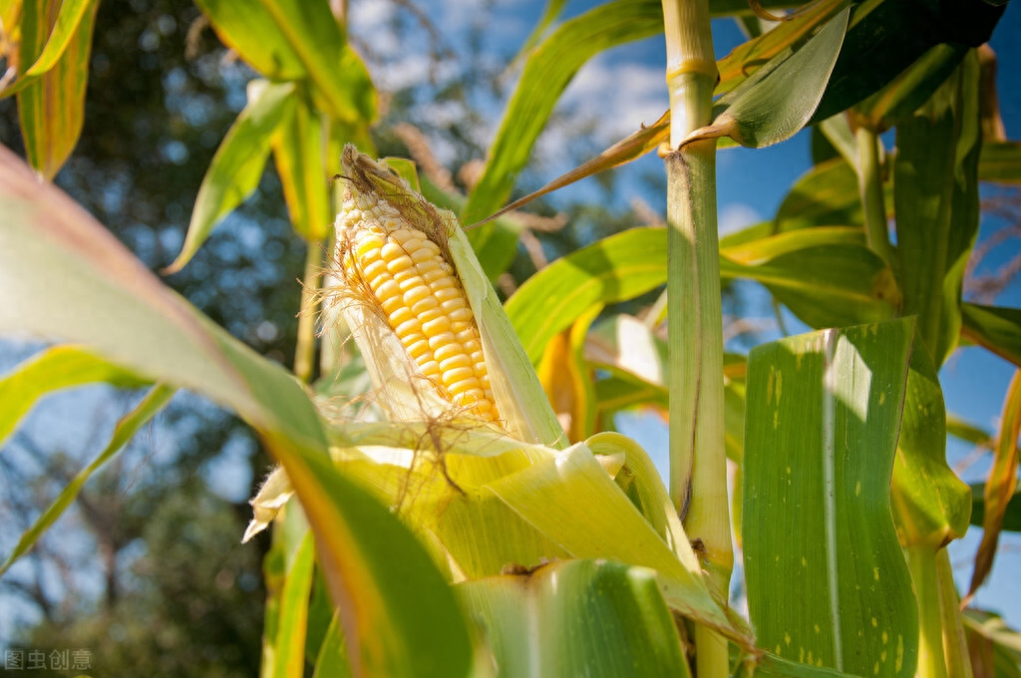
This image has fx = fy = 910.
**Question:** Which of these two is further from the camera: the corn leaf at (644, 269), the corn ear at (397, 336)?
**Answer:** That's the corn leaf.

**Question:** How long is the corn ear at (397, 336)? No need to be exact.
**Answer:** I'd put the corn ear at (397, 336) at 18 centimeters.

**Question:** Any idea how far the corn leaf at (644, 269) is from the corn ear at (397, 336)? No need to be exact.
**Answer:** Approximately 27 centimeters.

